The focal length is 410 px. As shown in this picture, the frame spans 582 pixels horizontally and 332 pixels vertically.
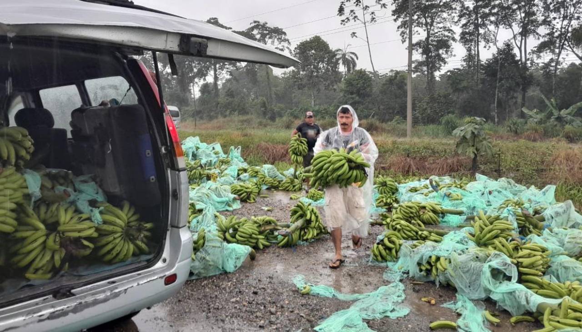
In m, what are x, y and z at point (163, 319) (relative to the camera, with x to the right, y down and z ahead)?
(-1.11, 1.34, 3.63)

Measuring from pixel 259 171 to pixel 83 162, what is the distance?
24.9 ft

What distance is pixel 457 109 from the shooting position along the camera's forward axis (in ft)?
81.1

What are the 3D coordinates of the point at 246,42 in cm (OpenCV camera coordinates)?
(-30, -83, 279)

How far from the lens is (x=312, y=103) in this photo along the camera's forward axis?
33.2m

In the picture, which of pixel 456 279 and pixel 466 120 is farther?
pixel 466 120

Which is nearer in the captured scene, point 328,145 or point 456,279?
point 456,279

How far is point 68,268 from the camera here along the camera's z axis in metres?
2.51

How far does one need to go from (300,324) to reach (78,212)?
1.97 metres

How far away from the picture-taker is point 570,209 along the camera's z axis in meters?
5.06

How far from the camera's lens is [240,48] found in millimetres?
2754

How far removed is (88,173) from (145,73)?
2.61 ft

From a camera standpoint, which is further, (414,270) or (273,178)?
(273,178)

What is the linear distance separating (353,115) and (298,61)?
6.19ft

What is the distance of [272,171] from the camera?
10.3 meters

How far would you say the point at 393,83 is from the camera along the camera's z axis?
91.1ft

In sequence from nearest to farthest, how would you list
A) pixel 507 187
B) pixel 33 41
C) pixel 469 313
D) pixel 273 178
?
pixel 33 41 → pixel 469 313 → pixel 507 187 → pixel 273 178

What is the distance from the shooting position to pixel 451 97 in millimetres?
24688

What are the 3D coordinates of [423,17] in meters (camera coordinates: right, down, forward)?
(8.68, -9.74, 27.16)

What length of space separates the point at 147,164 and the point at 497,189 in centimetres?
591

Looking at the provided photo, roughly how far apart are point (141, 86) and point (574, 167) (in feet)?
31.8

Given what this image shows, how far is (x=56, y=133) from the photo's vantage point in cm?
268

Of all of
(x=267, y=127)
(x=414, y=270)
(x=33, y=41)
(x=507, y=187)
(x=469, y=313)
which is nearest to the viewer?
(x=33, y=41)
